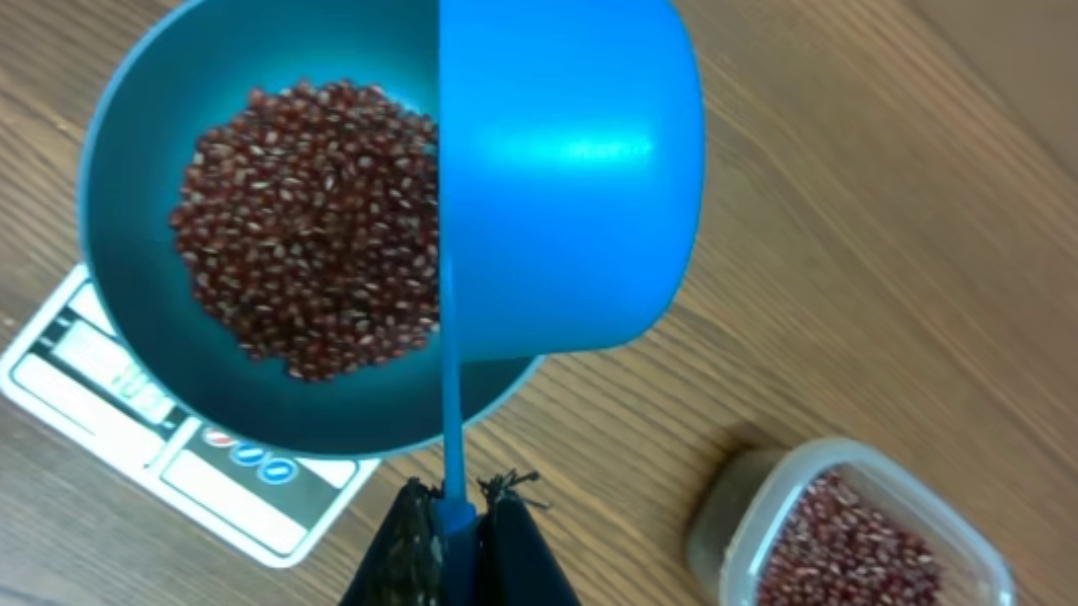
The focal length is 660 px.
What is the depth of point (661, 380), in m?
0.364
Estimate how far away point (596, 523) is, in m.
0.351
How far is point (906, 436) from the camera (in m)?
0.408
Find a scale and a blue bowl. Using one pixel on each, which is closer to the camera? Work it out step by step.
Scale: at (266, 497), depth ~ 29.1 cm
Blue bowl: at (325, 21), depth ~ 24.2 cm
Comparison: 24.2 < 29.1
Answer: blue bowl
